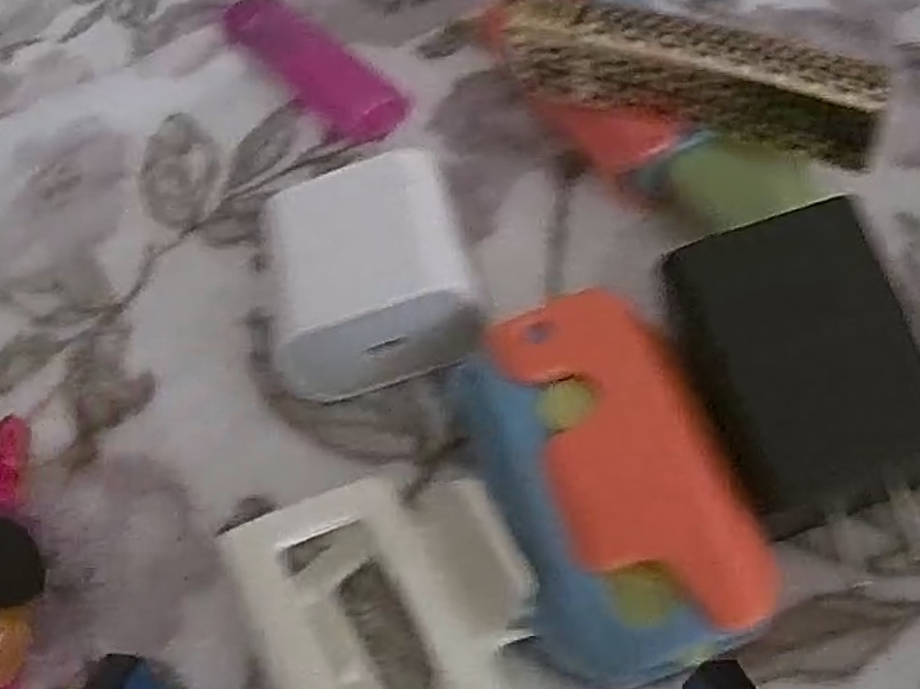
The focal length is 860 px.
<question>With respect to the camera, is the black adapter near x=809, y=361 moved farther or closer when it's brought to the pink lighter near x=313, y=81?</question>
<answer>farther</answer>
<question>The white charger cube near x=370, y=278 wider than 0.06 m?</question>
<answer>no</answer>
<question>which way would the pink lighter near x=313, y=81 have to go, left or right, to be in the middle of the frame horizontally?</question>
<answer>right</answer>
<question>When the pink lighter near x=313, y=81 is moved to the black adapter near x=809, y=361, does it go right or left in the photo?</question>
<answer>right</answer>
<question>To place the gold patterned box near x=691, y=81 at the pink lighter near x=313, y=81, which direction across the image would it travel, left or right?</question>
<answer>left</answer>
<question>If the white charger cube near x=370, y=278 stays put, which way does the gold patterned box near x=691, y=81 go to reach it, right or left?</question>
<answer>left</answer>
